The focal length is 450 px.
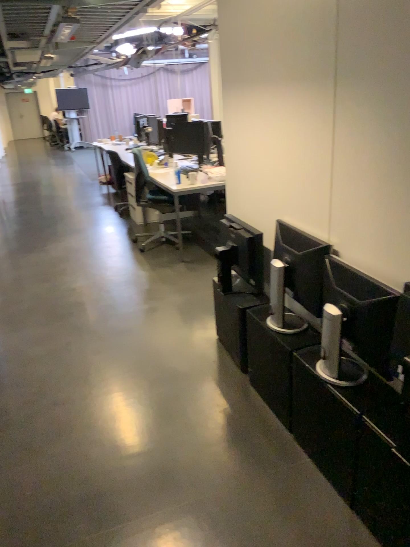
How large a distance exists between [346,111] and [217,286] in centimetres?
128

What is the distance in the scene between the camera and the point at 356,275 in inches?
68.5

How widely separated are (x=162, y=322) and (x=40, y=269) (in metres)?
1.85

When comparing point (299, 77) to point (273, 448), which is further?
point (273, 448)

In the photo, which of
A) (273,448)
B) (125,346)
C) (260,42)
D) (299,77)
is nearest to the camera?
(299,77)

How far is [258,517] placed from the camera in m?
1.77

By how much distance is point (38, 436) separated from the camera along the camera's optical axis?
2281mm

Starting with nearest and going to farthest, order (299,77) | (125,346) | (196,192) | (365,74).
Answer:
1. (365,74)
2. (299,77)
3. (125,346)
4. (196,192)

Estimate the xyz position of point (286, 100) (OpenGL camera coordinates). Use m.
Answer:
(0.38, 0.77, -2.10)

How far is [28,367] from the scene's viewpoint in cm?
288

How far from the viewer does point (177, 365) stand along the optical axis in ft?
9.20

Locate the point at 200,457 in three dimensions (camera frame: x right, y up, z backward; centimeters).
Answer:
(-2, -87, -208)

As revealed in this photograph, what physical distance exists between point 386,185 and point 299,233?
26.5 inches

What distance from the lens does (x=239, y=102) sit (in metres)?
2.55

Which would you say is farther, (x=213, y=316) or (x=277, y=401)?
(x=213, y=316)

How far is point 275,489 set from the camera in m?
1.88

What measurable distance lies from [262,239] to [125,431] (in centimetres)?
125

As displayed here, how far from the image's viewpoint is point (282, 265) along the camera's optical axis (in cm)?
211

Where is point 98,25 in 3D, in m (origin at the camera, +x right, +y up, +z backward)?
(-0.90, 2.07, -3.88)

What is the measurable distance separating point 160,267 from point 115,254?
0.67m

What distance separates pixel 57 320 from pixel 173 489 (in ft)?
6.27

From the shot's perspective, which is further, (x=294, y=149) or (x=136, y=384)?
(x=136, y=384)

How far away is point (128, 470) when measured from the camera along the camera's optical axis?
203 cm
